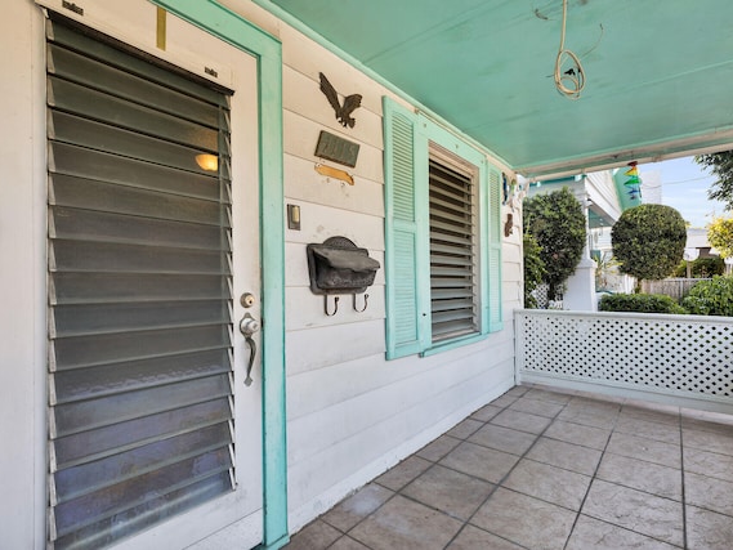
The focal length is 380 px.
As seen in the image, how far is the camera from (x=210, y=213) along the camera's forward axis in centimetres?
151

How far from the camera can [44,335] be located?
115 cm

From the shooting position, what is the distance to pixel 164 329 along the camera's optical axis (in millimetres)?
1384

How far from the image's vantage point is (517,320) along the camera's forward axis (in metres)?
4.15

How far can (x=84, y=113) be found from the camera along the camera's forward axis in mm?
1217

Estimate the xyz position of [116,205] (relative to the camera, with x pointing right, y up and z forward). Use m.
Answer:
(-0.80, 0.22, 1.28)

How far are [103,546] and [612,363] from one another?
3.99m

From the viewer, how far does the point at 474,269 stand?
336 cm

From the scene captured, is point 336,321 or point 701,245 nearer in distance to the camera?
point 336,321

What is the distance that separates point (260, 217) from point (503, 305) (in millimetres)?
2891

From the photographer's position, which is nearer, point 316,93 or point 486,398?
point 316,93

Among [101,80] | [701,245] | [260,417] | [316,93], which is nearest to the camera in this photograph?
[101,80]

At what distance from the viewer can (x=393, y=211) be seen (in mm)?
2373

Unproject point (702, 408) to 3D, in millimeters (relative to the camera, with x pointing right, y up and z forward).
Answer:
(2886, -1147, 3152)

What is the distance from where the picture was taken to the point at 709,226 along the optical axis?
9248 mm

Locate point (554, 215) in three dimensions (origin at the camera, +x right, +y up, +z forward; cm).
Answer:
(322, 102, 641)

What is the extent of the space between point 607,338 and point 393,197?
9.04ft

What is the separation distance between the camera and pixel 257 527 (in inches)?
64.2

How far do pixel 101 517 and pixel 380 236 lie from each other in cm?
171

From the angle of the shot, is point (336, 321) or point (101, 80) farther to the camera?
point (336, 321)

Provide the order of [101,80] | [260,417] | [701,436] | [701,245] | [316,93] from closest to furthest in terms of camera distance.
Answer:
[101,80], [260,417], [316,93], [701,436], [701,245]

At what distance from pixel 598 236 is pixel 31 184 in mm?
18803

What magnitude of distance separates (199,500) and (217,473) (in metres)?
0.10
